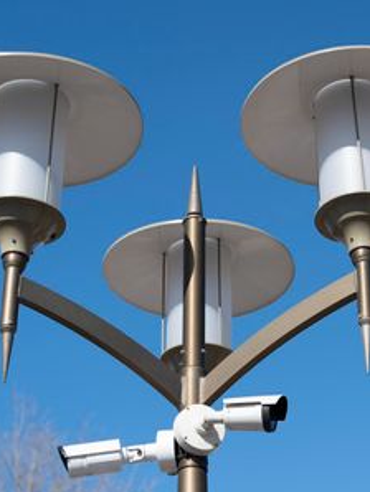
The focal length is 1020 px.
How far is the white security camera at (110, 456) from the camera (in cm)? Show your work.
Edge pixels: (59, 456), (176, 451)
Actual size ≈ 38.7 cm
Apparent size = √((176 - 59)² + (456 - 451)²) = 117 px
Distance = focal length · actual size / apparent size = 1020 · 38.7 / 117 = 337.4 cm
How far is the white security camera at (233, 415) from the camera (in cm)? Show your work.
Edge pixels: (173, 435), (286, 414)
Actual size ≈ 37.6 cm
Apparent size = √((286 - 173)² + (435 - 414)²) = 115 px
Distance = focal length · actual size / apparent size = 1020 · 37.6 / 115 = 333.5 cm
